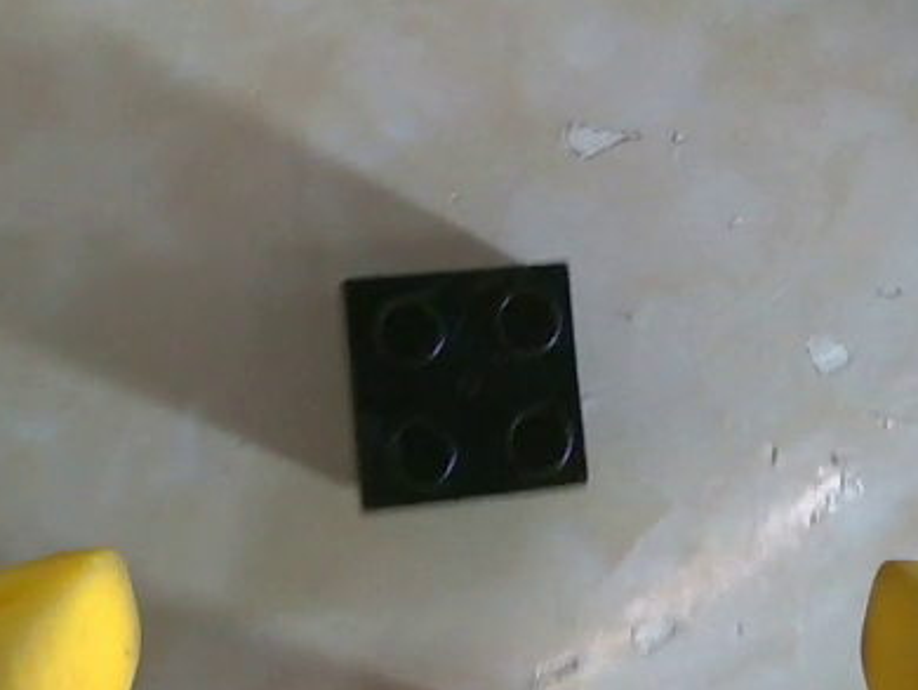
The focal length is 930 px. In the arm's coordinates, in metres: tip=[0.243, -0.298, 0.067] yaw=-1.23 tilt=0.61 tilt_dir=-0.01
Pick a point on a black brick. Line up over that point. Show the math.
Black brick: pixel (464, 382)
Spot straight below the gripper: (423, 523)
Gap right in the image ≈ 0.001 m
Gap up in the image ≈ 0.022 m
Image right, in the arm's axes = (cos(yaw), sin(yaw)) = (cos(-1.23), sin(-1.23)) = (0.334, -0.942)
Image up, in the arm's axes = (-sin(yaw), cos(yaw)) = (0.942, 0.334)
Move = gap right × image right + gap up × image up = 0.001 × (0.334, -0.942) + 0.022 × (0.942, 0.334) = (0.021, 0.006) m
New position = tip + move = (0.243, -0.298) + (0.021, 0.006) = (0.264, -0.292) m
Length of the move = √(0.021² + 0.006²) = 0.022 m
Lined up to begin with (within 0.02 m)? 0.022 ≥ 0.02, so no
